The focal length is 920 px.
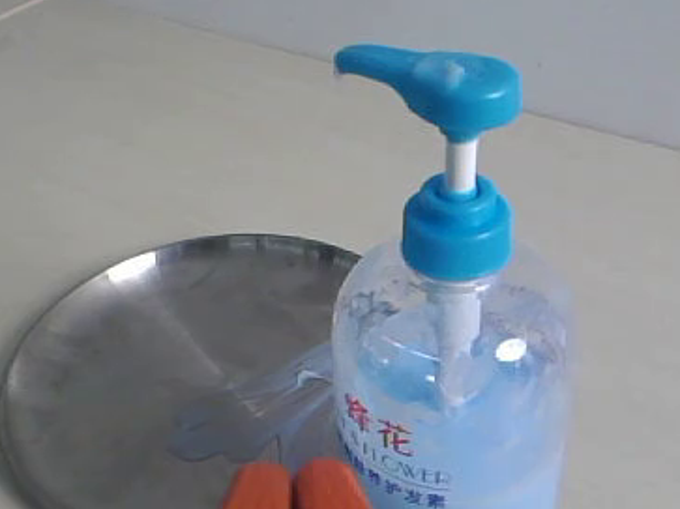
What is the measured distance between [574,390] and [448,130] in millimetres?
293

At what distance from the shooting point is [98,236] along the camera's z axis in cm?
67.3

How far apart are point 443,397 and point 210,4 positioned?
2.323 feet

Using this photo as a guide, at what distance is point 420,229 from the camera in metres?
0.301

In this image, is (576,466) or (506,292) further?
(576,466)

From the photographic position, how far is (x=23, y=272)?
25.30 inches

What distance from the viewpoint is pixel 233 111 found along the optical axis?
2.667ft

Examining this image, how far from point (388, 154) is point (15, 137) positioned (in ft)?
1.075

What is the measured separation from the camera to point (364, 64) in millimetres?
293

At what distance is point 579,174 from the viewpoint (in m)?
0.705

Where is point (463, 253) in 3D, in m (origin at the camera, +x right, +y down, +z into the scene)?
(0.039, 0.000, 0.298)

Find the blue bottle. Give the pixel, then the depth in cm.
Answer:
[454, 427], 31.0 cm

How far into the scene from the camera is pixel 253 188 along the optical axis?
714mm

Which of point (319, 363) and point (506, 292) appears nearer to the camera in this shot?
point (506, 292)

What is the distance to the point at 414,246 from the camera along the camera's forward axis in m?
0.305

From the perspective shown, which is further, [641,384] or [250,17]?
[250,17]

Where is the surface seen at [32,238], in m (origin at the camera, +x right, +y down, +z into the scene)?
(-0.228, -0.012, 0.675)

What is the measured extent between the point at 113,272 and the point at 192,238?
60 millimetres
